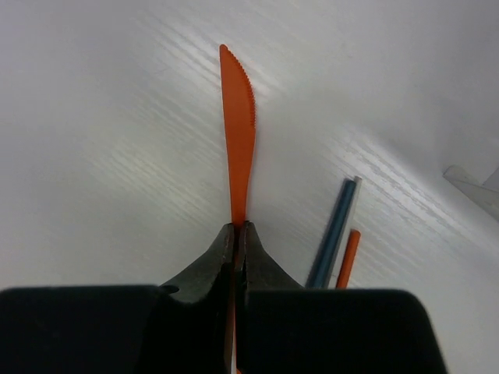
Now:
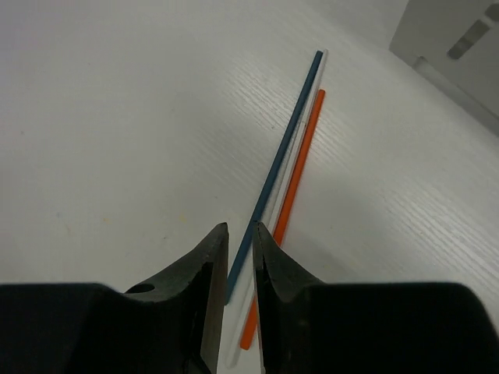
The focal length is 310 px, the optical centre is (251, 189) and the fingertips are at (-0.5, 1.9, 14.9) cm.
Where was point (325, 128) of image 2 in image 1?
[362, 274]
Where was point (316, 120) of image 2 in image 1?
[351, 264]
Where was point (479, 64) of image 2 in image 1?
out of view
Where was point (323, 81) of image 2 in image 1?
[357, 217]
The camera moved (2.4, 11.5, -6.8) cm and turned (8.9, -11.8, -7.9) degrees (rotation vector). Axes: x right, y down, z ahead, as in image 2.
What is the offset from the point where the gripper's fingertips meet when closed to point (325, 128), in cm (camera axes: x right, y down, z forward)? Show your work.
Match in image 1: (362, 274)
Lens distortion: small
Corrected for the turn = (362, 274) rotated by (-8.9, 11.8, 7.9) degrees = (432, 363)
Parallax in y = 363 - 128 = 235 px
Pixels from centre = 363 - 189 = 174 px
Depth = (focal length × move down - pixels from centre × move ahead) / parallax = (310 × 11.5 - 174 × (-6.8)) / 235 = (3565 - (-1183.2)) / 235 = 4748.2 / 235 = 20.2 cm
Right of the camera = (x - centre x) × depth / focal length = (325 - 251) × 20.2 / 310 = 4.8 cm
Down from the camera = (y - centre y) × depth / focal length = (128 - 189) × 20.2 / 310 = -4.0 cm
Offset = (right, down, depth) - fingertips = (4.8, -4.0, 20.2) - (-0.5, 1.9, 14.9) = (5.3, -5.9, 5.3) cm
If I closed now, would that point be between the fingertips? no
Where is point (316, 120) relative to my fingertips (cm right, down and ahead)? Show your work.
Match in image 1: (351, 264)
Lens distortion: small
Corrected for the turn = (351, 264) rotated by (-8.9, 11.8, 7.9) degrees = (419, 348)
Parallax in y = 348 - 120 = 228 px
Pixels from centre = 348 - 189 = 159 px
Depth = (focal length × move down - pixels from centre × move ahead) / parallax = (310 × 11.5 - 159 × (-6.8)) / 228 = (3565 - (-1081.2)) / 228 = 4646.2 / 228 = 20.4 cm
Right of the camera = (x - centre x) × depth / focal length = (316 - 251) × 20.4 / 310 = 4.3 cm
Down from the camera = (y - centre y) × depth / focal length = (120 - 189) × 20.4 / 310 = -4.5 cm
Offset = (right, down, depth) - fingertips = (4.3, -4.5, 20.4) - (-0.5, 1.9, 14.9) = (4.8, -6.4, 5.5) cm
If I closed now, would that point be between the fingertips? no
